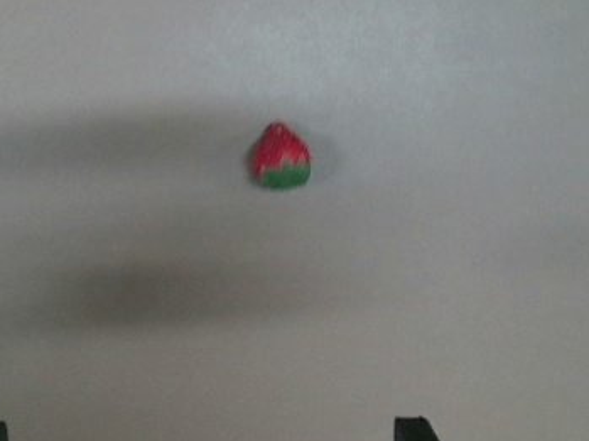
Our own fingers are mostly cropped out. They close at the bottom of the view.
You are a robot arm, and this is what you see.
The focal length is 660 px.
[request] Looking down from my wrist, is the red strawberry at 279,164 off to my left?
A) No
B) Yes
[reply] A) No
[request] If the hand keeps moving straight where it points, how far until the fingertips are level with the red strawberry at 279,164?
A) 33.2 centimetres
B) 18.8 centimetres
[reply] B) 18.8 centimetres
